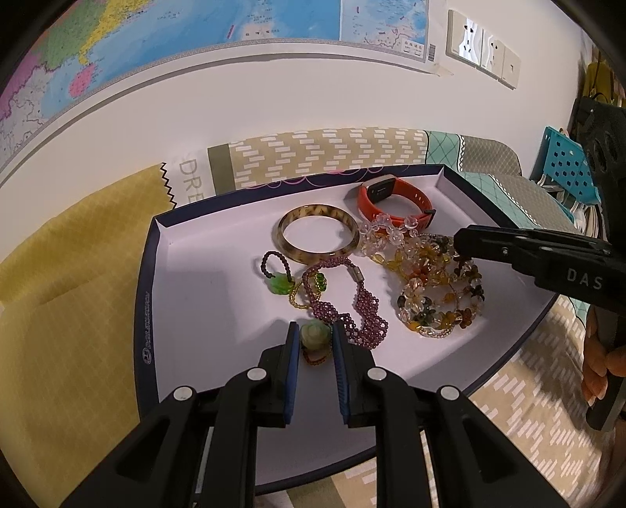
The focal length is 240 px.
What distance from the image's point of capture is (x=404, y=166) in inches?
8.35

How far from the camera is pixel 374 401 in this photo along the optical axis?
69 mm

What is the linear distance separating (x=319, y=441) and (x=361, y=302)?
0.09m

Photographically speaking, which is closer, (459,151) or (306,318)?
(306,318)

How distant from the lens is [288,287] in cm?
14.5

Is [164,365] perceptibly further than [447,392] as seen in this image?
Yes

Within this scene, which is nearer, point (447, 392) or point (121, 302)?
point (447, 392)

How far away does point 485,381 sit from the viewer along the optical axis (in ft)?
0.28

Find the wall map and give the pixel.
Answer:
[195, 31]

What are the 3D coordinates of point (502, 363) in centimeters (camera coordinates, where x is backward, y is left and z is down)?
(-8.9, -9.9, 4.9)

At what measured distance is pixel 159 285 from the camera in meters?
0.14

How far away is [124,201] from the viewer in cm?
18.8

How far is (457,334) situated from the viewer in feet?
0.43

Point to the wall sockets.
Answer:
[483,53]

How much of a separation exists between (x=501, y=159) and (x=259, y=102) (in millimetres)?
492

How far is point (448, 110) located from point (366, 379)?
16.09 inches

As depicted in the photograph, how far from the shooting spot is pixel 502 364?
8.9cm

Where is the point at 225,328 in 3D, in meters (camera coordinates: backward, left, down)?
(-0.132, 0.052, 0.035)

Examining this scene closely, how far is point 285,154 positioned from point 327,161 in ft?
0.17
